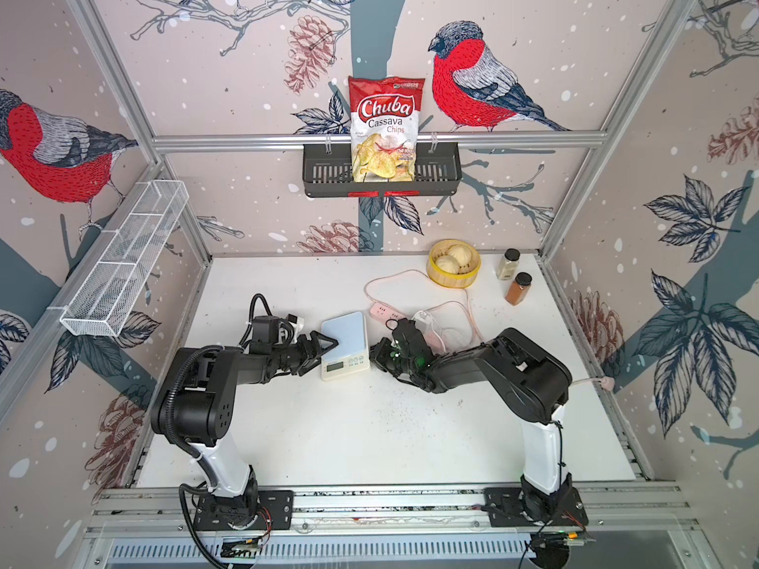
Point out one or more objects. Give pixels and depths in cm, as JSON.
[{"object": "white wire mesh shelf", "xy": [113, 284], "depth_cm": 74.5}, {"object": "clear spice jar", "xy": [506, 271], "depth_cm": 112.3}]
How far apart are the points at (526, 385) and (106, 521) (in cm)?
87.0
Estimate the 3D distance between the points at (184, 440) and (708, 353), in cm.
96.5
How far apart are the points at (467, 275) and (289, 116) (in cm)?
68.6
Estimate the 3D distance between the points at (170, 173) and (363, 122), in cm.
56.6
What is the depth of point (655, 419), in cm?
82.6
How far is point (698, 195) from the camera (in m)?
0.710
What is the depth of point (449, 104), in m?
0.921
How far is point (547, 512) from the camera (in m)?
0.658
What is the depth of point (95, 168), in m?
0.782
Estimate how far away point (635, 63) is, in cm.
82.2
